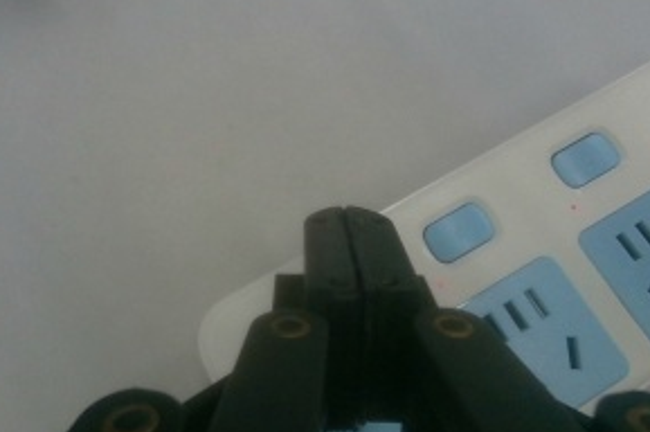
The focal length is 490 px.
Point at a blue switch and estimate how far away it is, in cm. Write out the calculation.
Location: (588, 158)
Endpoints: (575, 141), (595, 176)
Apparent size = √((595 − 575)² + (176 − 141)²) = 40 px
Real size ≈ 1.1 cm
Depth = focal length × real size / apparent size = 490 × 1.1 / 40 = 13.5 cm
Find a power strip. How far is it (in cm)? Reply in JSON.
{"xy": [594, 239], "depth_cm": 12.7}
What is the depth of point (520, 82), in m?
0.171
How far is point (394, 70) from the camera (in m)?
0.174
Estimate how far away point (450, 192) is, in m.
0.132
